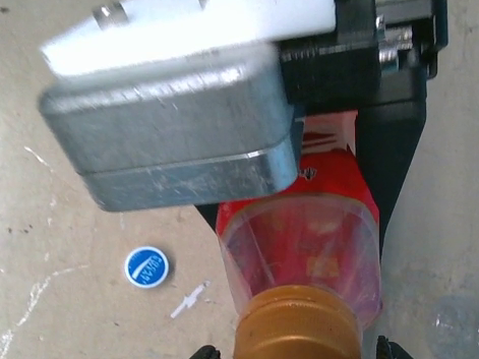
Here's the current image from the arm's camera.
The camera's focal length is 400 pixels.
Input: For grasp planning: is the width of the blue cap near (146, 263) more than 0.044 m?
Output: No.
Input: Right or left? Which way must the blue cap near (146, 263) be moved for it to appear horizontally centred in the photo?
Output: Right.
